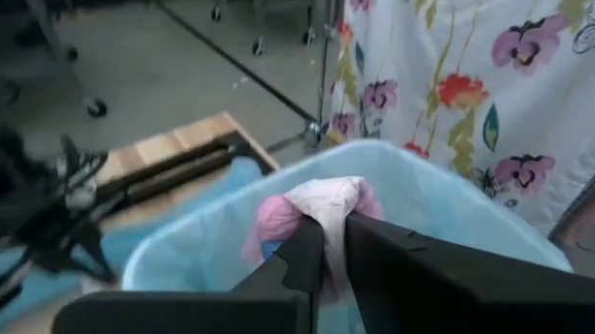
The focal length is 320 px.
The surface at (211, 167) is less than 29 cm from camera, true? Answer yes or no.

no

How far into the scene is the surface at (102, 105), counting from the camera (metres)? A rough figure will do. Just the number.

2.20

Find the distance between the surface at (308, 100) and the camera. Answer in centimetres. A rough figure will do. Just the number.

243

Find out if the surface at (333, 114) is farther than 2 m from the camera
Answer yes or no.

no

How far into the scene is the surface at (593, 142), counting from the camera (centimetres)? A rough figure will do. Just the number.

78

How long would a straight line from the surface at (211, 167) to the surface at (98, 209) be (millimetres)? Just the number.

270

